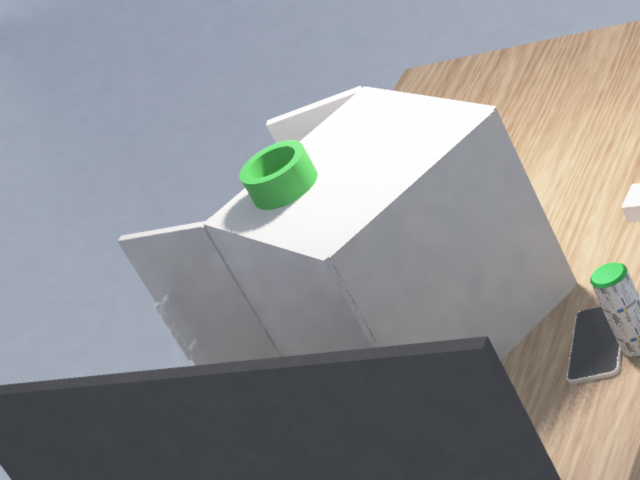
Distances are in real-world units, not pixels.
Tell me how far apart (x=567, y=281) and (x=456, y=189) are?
0.274 m

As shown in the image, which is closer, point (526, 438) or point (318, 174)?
point (526, 438)

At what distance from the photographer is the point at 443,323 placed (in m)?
2.307

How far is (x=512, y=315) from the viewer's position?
2383 mm

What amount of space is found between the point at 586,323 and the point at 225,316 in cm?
55.7

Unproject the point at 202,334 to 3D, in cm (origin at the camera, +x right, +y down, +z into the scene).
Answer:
(-18.5, 14.9, 256.6)

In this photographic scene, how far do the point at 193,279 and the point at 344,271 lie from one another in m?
0.379

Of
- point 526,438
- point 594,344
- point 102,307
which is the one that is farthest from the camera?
point 102,307

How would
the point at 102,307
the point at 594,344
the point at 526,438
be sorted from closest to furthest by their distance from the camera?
1. the point at 526,438
2. the point at 594,344
3. the point at 102,307

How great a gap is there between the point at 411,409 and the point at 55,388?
508 millimetres

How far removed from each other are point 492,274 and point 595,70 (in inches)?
29.76

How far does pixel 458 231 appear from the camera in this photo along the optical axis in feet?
7.528

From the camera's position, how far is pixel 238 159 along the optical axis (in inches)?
200.38

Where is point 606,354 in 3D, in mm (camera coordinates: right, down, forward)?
(400, 160, 2272)

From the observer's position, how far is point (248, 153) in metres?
5.092

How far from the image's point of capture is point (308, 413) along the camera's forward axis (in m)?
1.944

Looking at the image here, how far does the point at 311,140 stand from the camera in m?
2.478

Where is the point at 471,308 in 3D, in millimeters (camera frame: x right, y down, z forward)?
(217, 98, 2334)

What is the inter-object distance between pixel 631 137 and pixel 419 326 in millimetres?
651

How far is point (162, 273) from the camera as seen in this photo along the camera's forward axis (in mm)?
2508

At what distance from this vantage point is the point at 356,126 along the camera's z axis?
2448 mm

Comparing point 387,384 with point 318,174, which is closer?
point 387,384
